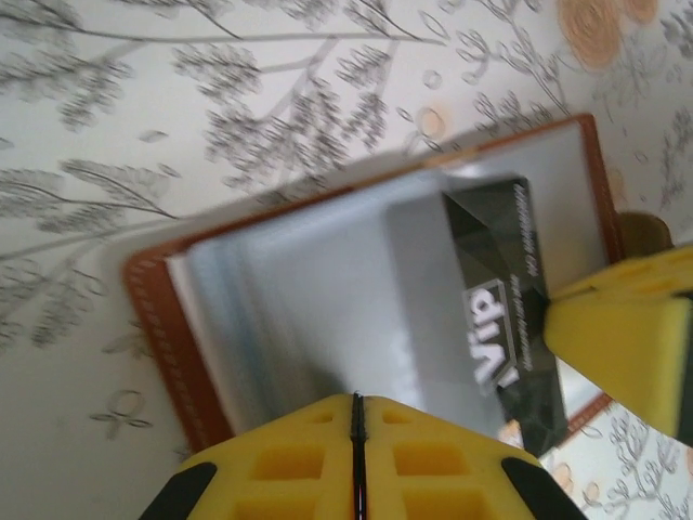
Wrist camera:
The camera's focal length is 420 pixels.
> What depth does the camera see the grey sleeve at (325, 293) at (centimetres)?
9.5 cm
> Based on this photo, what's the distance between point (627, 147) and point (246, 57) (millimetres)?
160 mm
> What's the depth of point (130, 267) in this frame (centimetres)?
8.9 cm
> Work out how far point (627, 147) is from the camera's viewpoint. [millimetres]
176 mm
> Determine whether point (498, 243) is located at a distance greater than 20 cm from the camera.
No
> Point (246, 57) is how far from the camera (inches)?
4.0 in
